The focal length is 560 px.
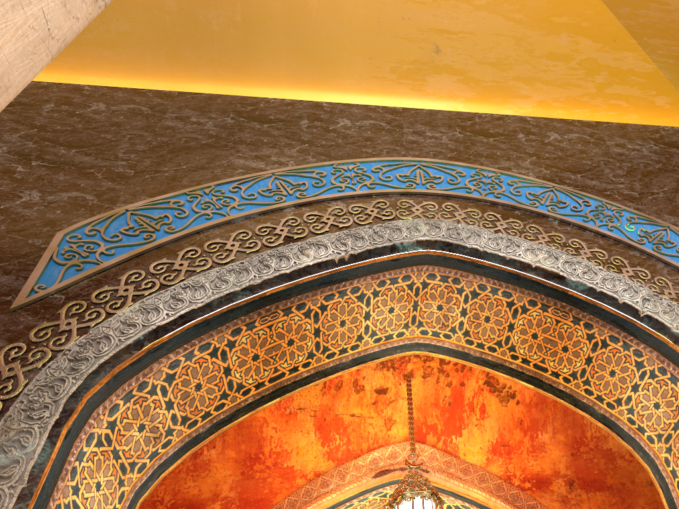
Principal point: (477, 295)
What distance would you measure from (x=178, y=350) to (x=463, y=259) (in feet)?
6.24

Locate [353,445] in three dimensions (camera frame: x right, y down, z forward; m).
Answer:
(-1.31, 1.66, 6.20)

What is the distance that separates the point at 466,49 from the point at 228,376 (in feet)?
12.5

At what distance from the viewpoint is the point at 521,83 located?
5.86m

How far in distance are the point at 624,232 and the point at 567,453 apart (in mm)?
3180

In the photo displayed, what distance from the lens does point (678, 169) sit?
5504 mm

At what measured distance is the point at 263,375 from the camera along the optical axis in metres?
3.99

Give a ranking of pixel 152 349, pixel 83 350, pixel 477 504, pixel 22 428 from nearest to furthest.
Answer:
pixel 22 428 < pixel 83 350 < pixel 152 349 < pixel 477 504

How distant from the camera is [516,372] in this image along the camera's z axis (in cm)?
468

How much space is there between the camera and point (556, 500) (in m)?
6.27

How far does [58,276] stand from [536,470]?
196 inches

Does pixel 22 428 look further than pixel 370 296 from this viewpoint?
No

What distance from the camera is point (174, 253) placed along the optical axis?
12.0 ft

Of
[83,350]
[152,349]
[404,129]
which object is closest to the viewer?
[83,350]

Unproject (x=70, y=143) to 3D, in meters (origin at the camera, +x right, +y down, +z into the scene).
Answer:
(-3.15, -1.17, 4.36)

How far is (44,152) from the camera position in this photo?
13.9ft

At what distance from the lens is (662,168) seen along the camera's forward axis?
18.0 feet

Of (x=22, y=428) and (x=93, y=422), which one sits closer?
(x=22, y=428)

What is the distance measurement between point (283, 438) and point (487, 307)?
3.11 metres

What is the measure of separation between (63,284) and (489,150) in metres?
3.42

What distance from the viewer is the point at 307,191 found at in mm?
4343

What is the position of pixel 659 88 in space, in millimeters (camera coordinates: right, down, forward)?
(1963, -2251, 6153)
